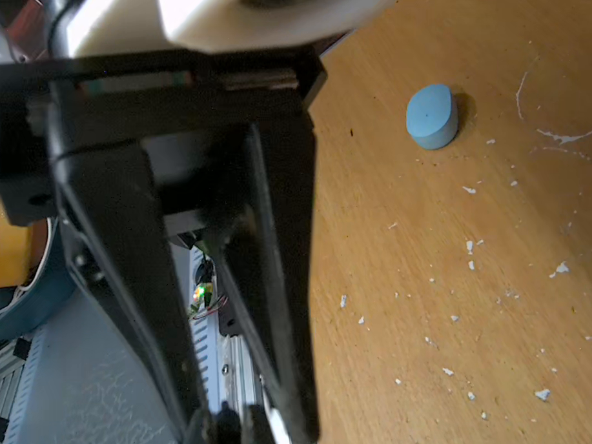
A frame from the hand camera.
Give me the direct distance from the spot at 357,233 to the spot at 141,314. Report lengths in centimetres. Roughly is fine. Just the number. 33
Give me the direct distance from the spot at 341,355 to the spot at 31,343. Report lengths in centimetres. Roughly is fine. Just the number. 60
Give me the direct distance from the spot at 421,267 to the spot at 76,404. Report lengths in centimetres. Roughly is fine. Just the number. 46
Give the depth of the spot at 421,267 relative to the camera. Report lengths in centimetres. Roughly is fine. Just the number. 38
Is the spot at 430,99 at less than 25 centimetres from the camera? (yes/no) no
